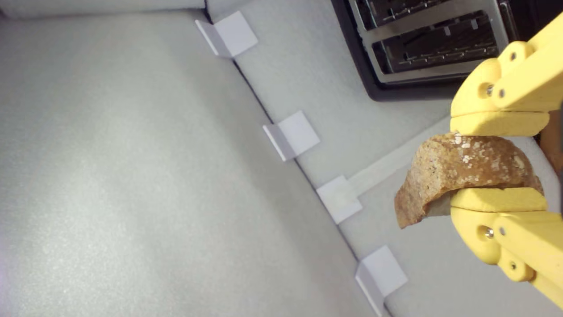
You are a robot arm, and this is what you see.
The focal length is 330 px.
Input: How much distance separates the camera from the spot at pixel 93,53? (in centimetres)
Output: 48 cm, roughly.
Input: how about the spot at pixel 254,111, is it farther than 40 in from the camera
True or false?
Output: False.
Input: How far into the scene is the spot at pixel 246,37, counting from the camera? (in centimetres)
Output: 69 cm from the camera.
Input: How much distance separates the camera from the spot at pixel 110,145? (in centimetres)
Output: 42 cm or so.
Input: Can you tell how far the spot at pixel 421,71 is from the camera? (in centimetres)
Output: 52 cm.
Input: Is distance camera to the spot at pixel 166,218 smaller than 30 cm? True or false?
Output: False.
